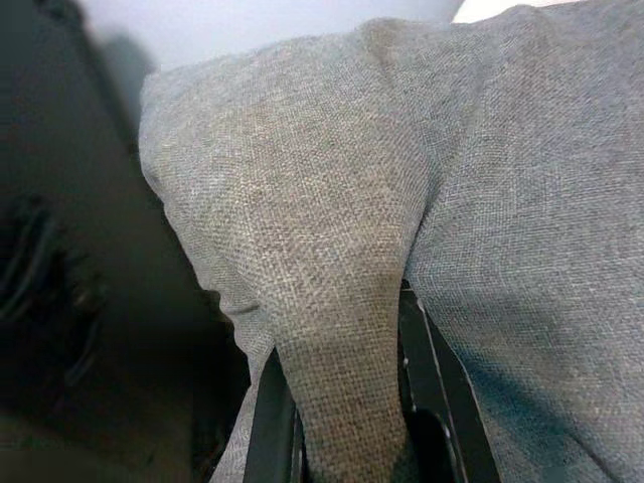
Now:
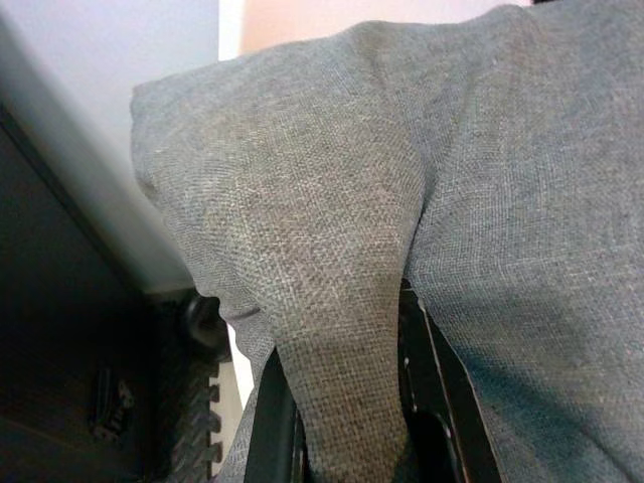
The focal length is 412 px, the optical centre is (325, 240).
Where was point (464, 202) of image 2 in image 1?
[468, 207]
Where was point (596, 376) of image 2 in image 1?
[592, 387]
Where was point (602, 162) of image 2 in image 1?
[611, 172]
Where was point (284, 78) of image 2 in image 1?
[294, 73]
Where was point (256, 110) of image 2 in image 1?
[263, 104]
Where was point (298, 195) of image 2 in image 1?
[302, 193]
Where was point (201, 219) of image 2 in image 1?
[205, 216]
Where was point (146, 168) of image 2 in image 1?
[152, 161]
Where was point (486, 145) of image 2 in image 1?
[493, 150]
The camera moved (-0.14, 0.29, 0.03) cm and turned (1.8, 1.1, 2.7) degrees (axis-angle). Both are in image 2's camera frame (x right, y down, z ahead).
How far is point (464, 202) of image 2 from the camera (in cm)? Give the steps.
Match in image 1: (468, 207)
Lens distortion: small
With the camera's turn undone = (468, 207) rotated by (-1.8, -1.1, -2.7) degrees = (457, 214)
Shift in y = 214 - 202 = 12 px
Pixels from centre = 214 - 240 = -26 px
Depth = (focal length × move down - pixels from centre × move ahead) / shift = (412 × 0.29 - (-26) × 0.03) / 12 = (119.48 - (-0.78)) / 12 = 120.26 / 12 = 10.0 cm
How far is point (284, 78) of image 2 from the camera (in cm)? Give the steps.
Match in image 1: (294, 73)
Lens distortion: small
With the camera's turn undone = (294, 73) rotated by (-1.8, -1.1, -2.7) degrees = (279, 89)
Shift in y = 89 - 78 = 11 px
Pixels from centre = 89 - 240 = -151 px
Depth = (focal length × move down - pixels from centre × move ahead) / shift = (412 × 0.29 - (-151) × 0.03) / 11 = (119.48 - (-4.53)) / 11 = 124.01 / 11 = 11.3 cm
